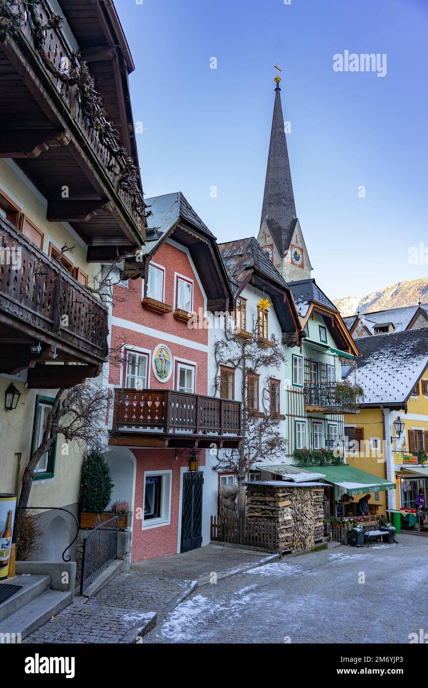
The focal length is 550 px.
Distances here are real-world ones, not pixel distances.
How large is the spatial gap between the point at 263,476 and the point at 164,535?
6.92m

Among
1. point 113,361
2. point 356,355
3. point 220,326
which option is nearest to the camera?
point 113,361

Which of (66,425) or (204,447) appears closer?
(66,425)

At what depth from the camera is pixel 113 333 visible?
49.5 feet

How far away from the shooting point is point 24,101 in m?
7.33

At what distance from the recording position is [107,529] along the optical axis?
40.1ft

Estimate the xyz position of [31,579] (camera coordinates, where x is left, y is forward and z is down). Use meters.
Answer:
(2.88, 8.67, 3.73)

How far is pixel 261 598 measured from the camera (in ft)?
37.6

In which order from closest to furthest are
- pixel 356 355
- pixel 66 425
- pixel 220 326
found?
pixel 66 425 < pixel 220 326 < pixel 356 355

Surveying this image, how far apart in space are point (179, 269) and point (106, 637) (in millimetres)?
12471

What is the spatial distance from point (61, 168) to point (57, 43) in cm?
200

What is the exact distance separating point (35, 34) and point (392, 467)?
27.4 meters

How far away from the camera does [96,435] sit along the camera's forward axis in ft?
43.3

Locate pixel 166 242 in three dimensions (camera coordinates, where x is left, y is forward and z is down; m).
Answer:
(1.54, 17.66, -3.27)

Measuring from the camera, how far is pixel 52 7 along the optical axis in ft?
34.9

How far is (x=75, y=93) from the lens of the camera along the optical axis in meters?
8.31

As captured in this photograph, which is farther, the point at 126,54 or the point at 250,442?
the point at 250,442

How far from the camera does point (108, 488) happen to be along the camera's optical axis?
13.6 meters

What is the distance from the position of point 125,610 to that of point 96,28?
1178cm

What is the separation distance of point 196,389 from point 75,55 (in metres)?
11.7

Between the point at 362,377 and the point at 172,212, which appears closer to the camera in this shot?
the point at 172,212

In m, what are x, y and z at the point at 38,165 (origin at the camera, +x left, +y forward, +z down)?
(3.02, 9.45, -3.07)
